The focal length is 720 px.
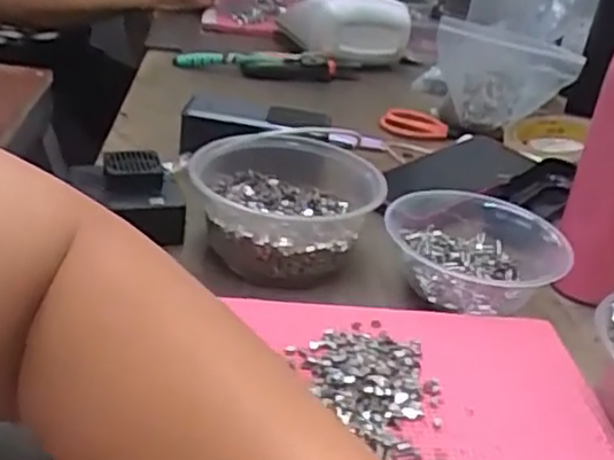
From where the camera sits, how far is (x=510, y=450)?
0.365 meters

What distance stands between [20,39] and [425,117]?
66.9 centimetres

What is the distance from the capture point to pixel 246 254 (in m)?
0.472

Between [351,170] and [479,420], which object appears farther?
[351,170]

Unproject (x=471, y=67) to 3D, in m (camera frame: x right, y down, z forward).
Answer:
(0.197, -0.196, 0.869)

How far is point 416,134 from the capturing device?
30.90 inches

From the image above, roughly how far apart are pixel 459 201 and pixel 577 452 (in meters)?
0.241

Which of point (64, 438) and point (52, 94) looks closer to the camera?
point (64, 438)

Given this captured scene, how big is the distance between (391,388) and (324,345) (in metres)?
0.050

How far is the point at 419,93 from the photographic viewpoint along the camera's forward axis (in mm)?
926

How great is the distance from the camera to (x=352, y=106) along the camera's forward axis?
94.8cm

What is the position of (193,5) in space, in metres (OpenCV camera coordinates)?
(-0.180, -0.357, 1.138)

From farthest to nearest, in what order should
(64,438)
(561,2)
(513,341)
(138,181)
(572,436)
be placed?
(561,2) > (138,181) > (513,341) > (572,436) > (64,438)

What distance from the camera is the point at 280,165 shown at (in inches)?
21.88

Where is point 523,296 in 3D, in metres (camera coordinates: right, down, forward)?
(0.149, 0.046, 0.501)

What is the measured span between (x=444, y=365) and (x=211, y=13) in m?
0.826

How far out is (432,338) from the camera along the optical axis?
43.8 cm

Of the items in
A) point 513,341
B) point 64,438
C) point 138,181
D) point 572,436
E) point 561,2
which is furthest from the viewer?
point 561,2

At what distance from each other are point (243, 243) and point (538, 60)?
49.8cm

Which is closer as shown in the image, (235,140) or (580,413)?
(580,413)

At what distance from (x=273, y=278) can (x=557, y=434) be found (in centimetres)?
19.6

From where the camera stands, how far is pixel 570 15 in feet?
3.000

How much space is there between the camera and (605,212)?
0.503m
